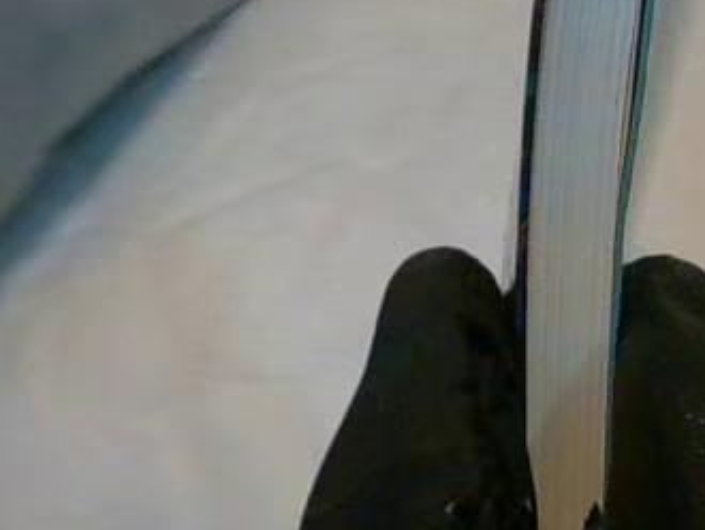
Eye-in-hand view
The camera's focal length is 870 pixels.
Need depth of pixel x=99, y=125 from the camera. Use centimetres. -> 48.9
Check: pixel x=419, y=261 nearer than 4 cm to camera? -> No
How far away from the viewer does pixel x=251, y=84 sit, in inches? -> 20.9
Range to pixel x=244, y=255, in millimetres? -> 414
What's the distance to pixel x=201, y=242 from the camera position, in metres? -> 0.428
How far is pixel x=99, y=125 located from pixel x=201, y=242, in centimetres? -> 11.0
